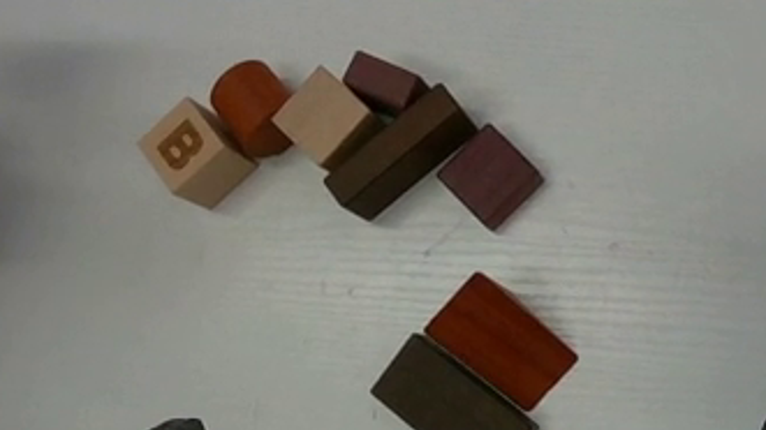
> Let me know whether the loose wood block exceeds 2 centimeters in width.
Yep.
> How much is the distance from the loose wood block at (x=332, y=132) to the tower at (x=473, y=375), in cm? A rough figure will do.
Roughly 11 centimeters.
> What's the depth of the tower in this frame, in cm? A rough figure will do.
Roughly 35 centimeters.
